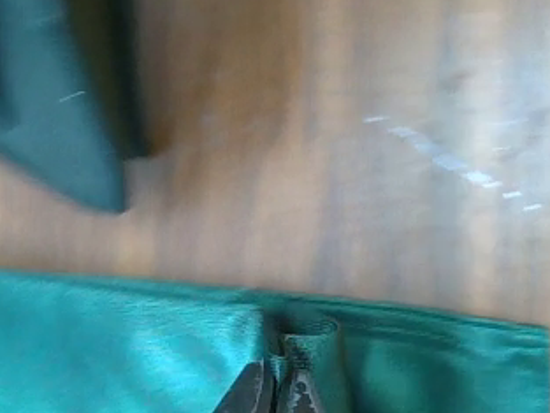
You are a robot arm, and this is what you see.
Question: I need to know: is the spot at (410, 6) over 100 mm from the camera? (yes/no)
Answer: Yes.

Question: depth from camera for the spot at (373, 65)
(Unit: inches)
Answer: The camera is 6.7 in from the spot at (373, 65).

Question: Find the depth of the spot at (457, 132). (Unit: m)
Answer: Somewhere near 0.160 m.

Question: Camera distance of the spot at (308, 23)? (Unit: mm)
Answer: Somewhere near 176 mm.

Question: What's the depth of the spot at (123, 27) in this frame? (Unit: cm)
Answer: About 16.4 cm.

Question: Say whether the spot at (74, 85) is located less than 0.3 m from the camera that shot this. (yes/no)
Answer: Yes.

